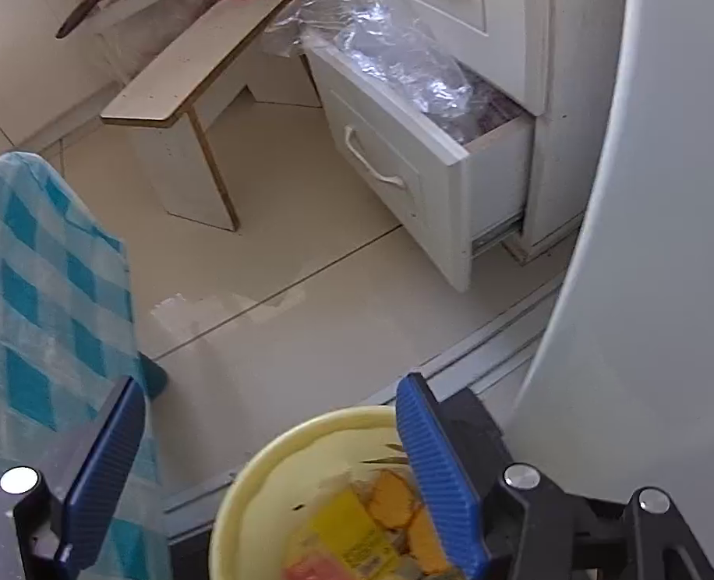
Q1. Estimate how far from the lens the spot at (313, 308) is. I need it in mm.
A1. approximately 705 mm

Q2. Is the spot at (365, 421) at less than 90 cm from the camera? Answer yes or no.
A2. yes

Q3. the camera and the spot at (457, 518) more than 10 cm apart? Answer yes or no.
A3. no

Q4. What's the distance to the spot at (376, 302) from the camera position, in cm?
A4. approximately 69.3 cm

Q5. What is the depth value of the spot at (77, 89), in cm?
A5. approximately 102.2 cm

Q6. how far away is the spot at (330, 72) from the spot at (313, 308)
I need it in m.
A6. approximately 0.334 m

